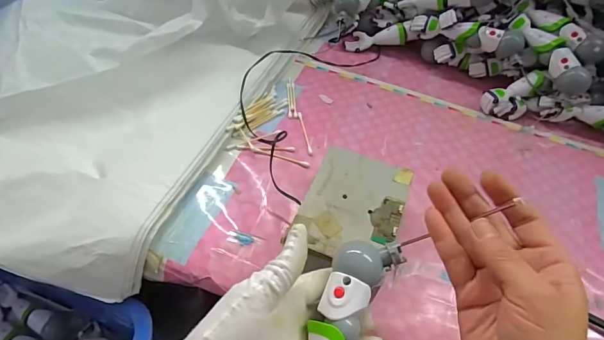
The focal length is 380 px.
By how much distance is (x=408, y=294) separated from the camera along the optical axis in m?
0.360

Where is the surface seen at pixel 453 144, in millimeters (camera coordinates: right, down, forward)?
(194, -33, 483)

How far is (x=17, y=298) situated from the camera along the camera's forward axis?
1.877 feet

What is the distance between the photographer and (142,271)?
0.385 m

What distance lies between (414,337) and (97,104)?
44.4cm

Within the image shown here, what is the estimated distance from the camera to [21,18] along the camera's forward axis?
0.511 meters

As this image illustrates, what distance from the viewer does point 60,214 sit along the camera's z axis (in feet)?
1.293

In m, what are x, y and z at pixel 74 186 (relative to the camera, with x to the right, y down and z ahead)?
(-0.251, 0.018, 0.415)

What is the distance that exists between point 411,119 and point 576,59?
212 millimetres

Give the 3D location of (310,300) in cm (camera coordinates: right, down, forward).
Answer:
(0.6, 9.4, 27.1)

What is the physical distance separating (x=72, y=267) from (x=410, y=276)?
33.7 cm

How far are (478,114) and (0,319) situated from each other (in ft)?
2.483

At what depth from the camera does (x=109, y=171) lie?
1.404 ft

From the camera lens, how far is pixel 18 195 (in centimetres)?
41.1

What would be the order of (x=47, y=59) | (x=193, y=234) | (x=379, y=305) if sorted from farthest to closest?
1. (x=47, y=59)
2. (x=193, y=234)
3. (x=379, y=305)

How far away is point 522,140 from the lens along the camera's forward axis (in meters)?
0.494

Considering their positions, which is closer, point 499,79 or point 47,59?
point 47,59

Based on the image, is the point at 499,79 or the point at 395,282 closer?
the point at 395,282

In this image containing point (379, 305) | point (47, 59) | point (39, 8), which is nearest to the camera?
point (379, 305)

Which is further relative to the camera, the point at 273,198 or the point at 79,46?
the point at 79,46

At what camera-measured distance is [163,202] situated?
1.295ft

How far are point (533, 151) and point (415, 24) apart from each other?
0.246 m

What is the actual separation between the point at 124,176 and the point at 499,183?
1.223 feet
